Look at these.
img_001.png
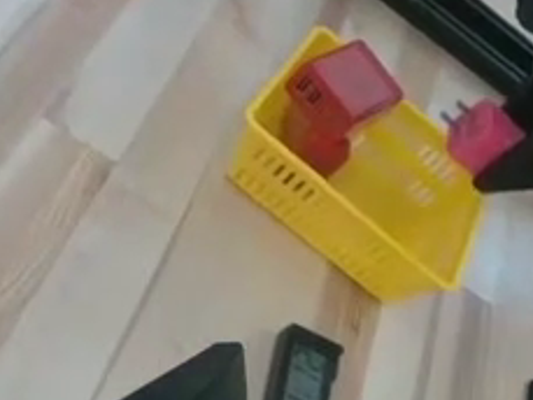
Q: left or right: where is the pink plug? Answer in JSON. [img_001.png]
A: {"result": "right"}
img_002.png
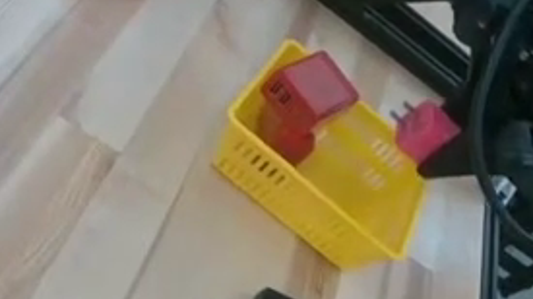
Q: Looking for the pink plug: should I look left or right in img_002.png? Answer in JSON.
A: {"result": "right"}
